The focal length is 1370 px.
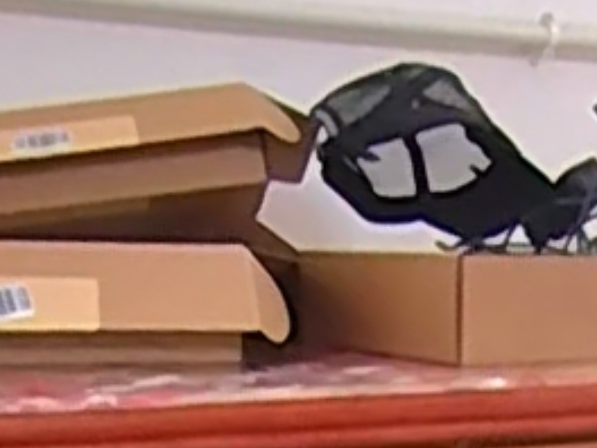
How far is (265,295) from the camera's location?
3.127ft

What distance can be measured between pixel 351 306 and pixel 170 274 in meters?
0.223

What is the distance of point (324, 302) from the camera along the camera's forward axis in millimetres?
1139

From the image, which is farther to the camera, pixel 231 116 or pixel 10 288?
pixel 231 116

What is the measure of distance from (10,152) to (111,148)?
84mm

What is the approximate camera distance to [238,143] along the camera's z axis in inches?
45.55

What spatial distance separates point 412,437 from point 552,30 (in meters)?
0.758

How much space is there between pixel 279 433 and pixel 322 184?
39.3cm

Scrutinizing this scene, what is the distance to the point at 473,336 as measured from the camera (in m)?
0.980

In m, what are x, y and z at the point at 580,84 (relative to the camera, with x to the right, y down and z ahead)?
(0.320, -0.158, 1.552)

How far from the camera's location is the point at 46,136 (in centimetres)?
108.1

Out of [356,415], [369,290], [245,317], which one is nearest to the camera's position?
[356,415]

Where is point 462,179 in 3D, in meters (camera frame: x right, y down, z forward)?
(0.147, -0.040, 1.225)

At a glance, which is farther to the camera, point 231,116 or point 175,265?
point 231,116

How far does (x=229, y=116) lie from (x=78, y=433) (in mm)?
408

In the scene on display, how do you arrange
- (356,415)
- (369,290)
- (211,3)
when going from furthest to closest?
(211,3), (369,290), (356,415)

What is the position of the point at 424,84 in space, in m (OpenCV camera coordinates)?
(0.106, -0.117, 1.151)

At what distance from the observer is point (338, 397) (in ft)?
2.761

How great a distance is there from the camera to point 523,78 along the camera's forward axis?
152.1cm

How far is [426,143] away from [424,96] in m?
0.068

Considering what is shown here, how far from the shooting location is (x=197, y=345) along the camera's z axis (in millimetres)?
962

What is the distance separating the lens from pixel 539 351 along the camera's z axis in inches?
39.55

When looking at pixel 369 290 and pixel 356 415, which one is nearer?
pixel 356 415
